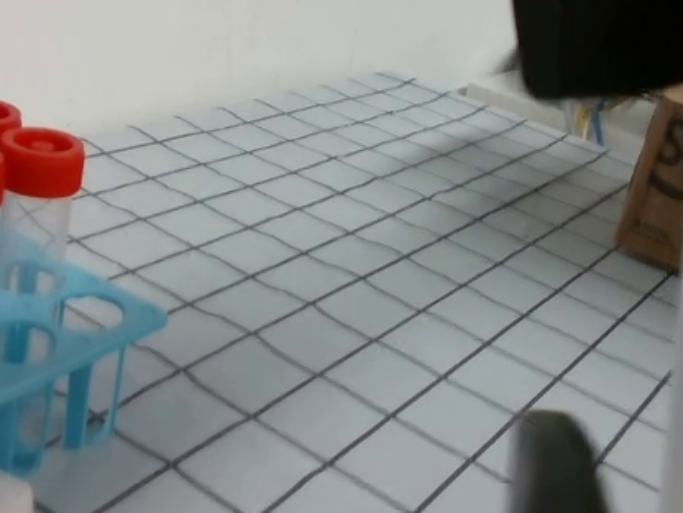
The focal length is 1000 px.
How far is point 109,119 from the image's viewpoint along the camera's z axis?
0.714m

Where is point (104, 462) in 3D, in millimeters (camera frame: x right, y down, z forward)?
(-87, 76, 371)

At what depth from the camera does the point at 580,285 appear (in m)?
0.612

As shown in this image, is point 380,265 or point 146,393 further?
point 380,265

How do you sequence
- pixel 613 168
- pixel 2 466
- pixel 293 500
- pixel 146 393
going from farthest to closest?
pixel 613 168
pixel 146 393
pixel 293 500
pixel 2 466

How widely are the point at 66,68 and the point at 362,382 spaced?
332 millimetres

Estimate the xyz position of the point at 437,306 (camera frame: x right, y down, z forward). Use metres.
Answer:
(0.052, 0.027, 0.544)

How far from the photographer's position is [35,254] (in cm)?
36.7

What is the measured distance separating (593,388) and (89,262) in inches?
10.36

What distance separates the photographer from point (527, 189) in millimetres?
764

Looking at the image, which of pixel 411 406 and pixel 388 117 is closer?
pixel 411 406

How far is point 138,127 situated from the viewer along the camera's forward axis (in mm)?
725

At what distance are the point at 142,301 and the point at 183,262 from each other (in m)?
0.157

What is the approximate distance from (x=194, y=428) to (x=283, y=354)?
77 millimetres

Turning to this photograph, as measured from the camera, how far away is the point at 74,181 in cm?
36.1

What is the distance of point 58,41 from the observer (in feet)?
2.112

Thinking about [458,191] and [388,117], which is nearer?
[458,191]

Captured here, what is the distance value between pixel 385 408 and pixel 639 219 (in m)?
0.295

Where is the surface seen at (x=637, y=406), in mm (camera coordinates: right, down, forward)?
(144, 73, 488)

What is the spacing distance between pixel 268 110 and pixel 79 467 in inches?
19.71

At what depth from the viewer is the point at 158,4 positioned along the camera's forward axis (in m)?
0.704

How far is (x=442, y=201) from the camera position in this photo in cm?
70.1

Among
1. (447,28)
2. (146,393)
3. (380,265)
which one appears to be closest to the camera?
(146,393)
